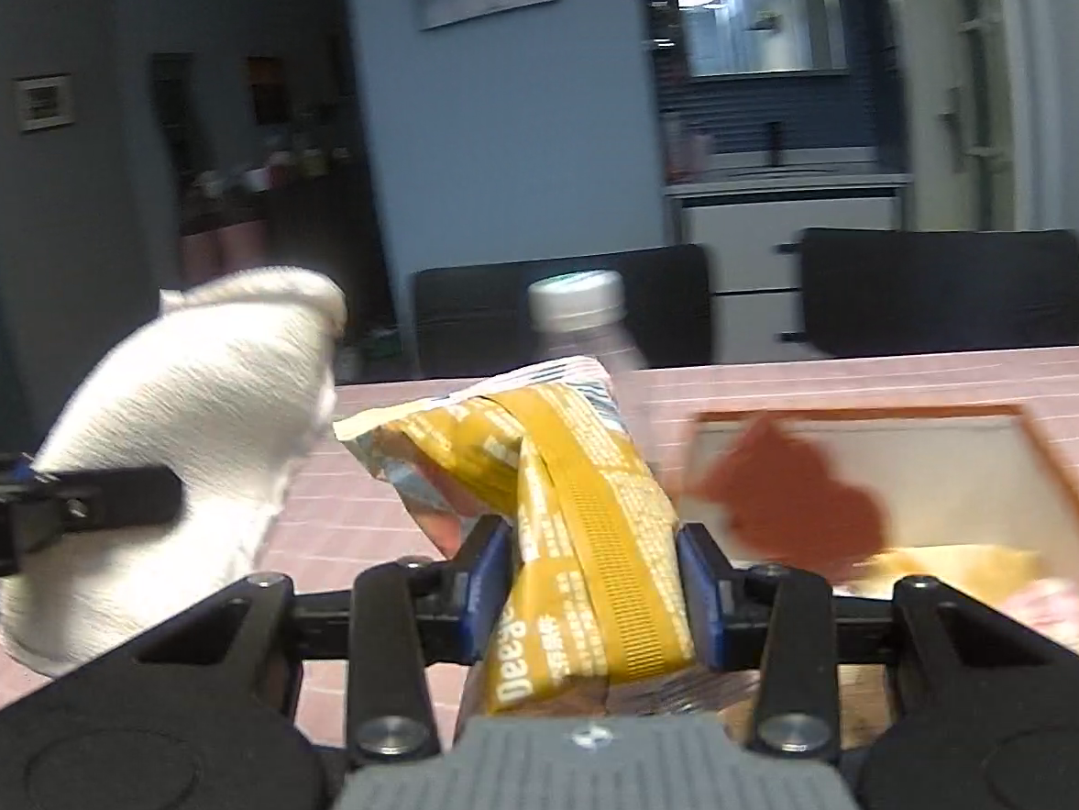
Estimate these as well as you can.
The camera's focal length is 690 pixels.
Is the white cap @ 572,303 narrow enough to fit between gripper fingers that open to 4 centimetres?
Yes.
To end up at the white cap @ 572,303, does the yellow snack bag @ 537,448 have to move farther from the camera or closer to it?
Farther.
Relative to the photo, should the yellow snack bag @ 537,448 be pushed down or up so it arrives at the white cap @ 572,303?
Up.
